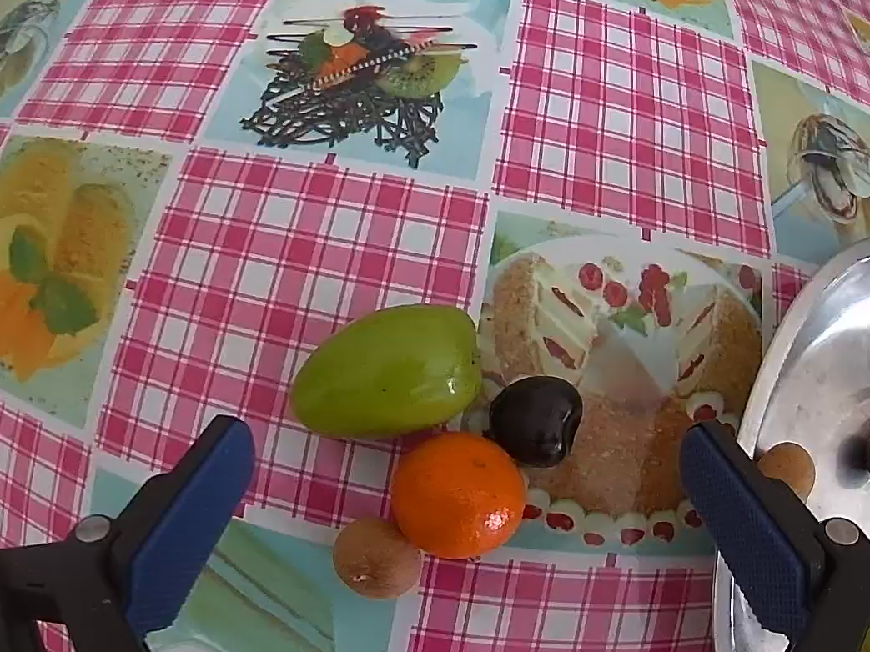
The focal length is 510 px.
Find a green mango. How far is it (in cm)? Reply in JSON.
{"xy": [400, 368], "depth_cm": 13.4}
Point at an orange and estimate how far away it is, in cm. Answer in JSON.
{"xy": [455, 489], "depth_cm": 12.6}
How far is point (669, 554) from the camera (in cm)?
15.0
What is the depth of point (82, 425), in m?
0.145
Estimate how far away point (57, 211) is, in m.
0.172
